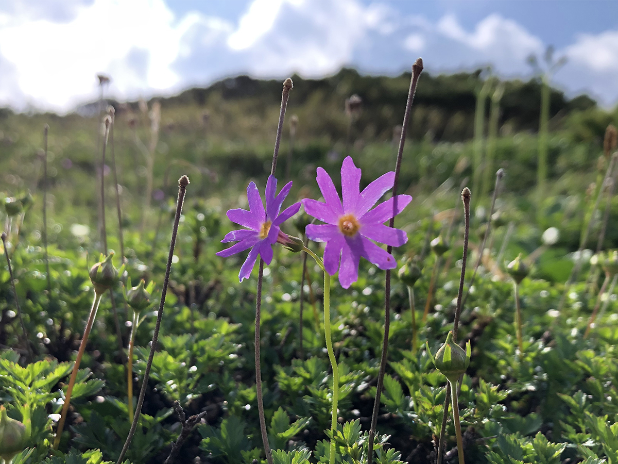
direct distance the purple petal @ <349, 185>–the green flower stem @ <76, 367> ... 6.7 cm
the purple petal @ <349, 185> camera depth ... 10.0 cm
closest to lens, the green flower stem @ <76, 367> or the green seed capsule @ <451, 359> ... The green seed capsule
